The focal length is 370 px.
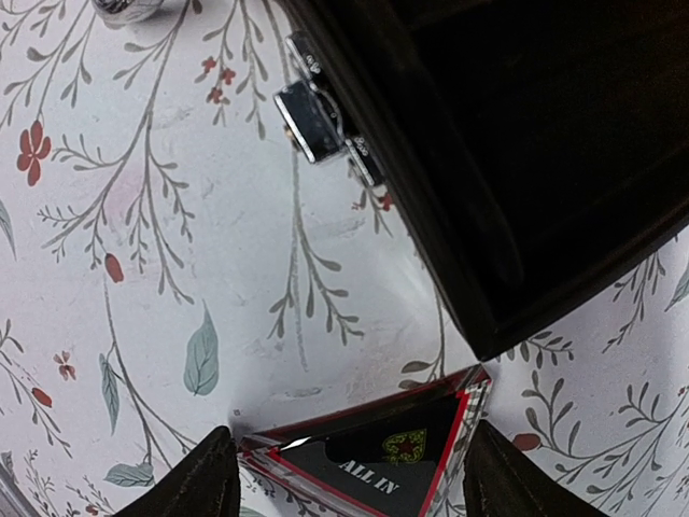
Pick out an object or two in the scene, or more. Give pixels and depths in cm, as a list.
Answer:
- latch [318, 123]: 5.1 cm

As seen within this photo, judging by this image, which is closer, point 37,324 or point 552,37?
point 552,37

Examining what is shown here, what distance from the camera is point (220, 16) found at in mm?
74

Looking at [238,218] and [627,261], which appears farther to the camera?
[238,218]

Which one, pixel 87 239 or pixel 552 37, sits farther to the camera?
pixel 87 239

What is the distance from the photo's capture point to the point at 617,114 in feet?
0.224

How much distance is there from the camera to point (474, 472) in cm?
8.5

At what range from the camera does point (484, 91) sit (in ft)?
0.224

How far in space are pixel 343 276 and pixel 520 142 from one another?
0.050m

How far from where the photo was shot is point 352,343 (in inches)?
3.49

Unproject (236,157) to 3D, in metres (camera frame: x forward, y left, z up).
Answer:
(0.081, 0.026, 0.023)

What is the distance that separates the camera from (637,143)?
0.220 ft

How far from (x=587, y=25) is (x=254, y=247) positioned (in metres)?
0.099

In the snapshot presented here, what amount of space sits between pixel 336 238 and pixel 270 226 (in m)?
0.016

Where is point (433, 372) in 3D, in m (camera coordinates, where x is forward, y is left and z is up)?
(0.090, -0.022, -0.030)

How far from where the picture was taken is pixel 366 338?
0.088m

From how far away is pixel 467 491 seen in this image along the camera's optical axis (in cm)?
9.0
